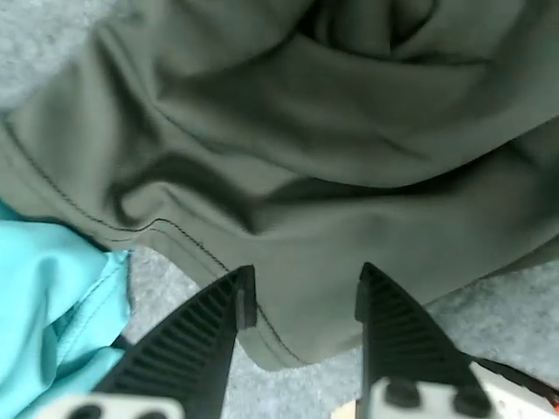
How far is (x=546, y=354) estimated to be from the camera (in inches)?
8.14

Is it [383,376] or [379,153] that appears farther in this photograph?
[379,153]

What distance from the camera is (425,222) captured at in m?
0.17

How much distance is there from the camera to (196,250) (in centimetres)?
20.1

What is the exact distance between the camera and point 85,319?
0.19 m

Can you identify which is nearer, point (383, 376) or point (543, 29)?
point (383, 376)

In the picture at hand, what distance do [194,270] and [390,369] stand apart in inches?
5.42

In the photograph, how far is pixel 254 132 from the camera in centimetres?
17.0

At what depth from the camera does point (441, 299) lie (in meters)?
0.20

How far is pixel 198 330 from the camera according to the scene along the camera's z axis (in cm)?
10.0

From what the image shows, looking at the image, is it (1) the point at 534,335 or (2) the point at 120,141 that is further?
(1) the point at 534,335

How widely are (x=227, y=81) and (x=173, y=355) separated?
0.12 metres

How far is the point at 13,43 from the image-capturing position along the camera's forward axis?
17.7 cm

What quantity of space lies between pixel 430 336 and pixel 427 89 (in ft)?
0.35

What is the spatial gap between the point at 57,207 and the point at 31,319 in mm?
45

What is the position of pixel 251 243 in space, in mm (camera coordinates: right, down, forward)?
(-13, 17, 197)

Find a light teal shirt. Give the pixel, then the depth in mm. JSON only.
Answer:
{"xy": [52, 315], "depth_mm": 164}

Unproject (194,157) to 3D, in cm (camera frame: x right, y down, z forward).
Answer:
(-3.9, -2.5, 18.6)
